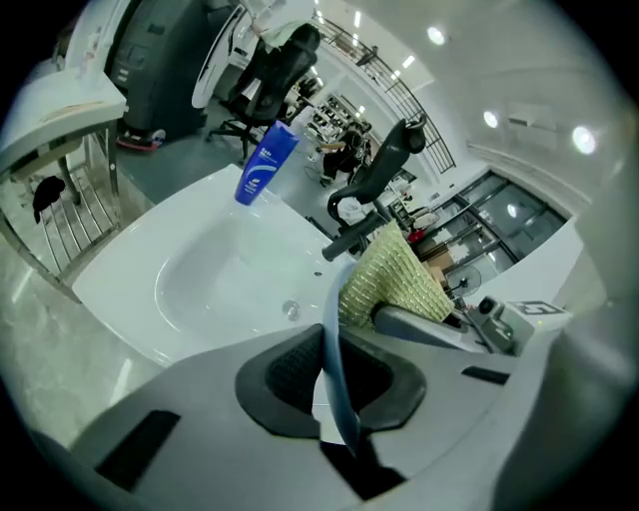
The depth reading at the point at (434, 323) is 99 millimetres.
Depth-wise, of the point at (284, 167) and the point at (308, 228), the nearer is the point at (308, 228).
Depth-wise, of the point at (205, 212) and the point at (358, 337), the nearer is the point at (358, 337).
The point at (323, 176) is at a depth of 2307 millimetres.
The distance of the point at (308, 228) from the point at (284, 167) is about 1603 millimetres.
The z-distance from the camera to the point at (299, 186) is 1670 millimetres.
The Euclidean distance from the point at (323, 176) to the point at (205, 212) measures 2402 millimetres.
